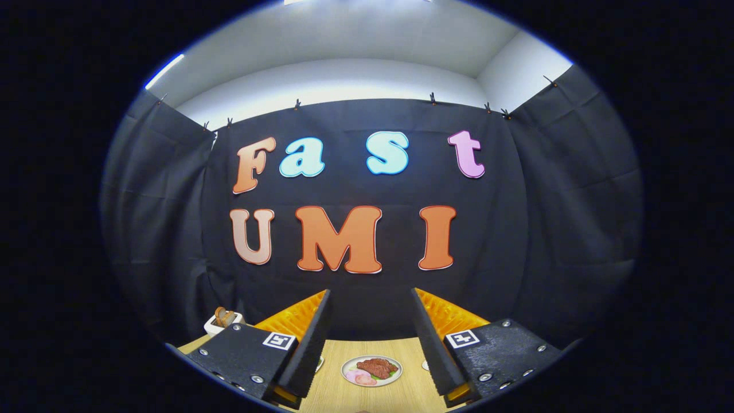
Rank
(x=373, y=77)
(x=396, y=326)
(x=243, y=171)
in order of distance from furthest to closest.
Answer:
(x=373, y=77)
(x=243, y=171)
(x=396, y=326)

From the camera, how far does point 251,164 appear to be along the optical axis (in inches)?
31.98

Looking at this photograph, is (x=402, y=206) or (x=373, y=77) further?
(x=373, y=77)

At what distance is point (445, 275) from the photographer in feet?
2.383

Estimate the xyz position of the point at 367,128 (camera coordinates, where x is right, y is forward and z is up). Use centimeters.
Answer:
(-2.0, 80.0, 46.1)

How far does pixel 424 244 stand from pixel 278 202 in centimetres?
67.2

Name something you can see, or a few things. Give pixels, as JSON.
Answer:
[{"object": "tabletop", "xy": [344, 396]}, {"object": "light wooden table", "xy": [367, 396]}, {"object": "white toaster", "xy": [217, 326]}, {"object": "plate", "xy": [371, 370]}]

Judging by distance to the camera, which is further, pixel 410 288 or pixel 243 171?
pixel 243 171

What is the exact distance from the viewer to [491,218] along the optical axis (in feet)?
2.410

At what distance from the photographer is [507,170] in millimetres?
740

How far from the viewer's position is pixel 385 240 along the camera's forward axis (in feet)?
2.444

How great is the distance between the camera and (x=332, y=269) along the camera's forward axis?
744 mm

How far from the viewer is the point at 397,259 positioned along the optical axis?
0.738 meters

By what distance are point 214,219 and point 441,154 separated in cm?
124.6

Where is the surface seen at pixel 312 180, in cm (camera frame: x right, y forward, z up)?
(-26.3, 78.6, 16.9)

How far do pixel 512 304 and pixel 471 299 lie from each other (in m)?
0.282

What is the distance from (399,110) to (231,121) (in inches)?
46.13

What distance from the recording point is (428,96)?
94.2 centimetres
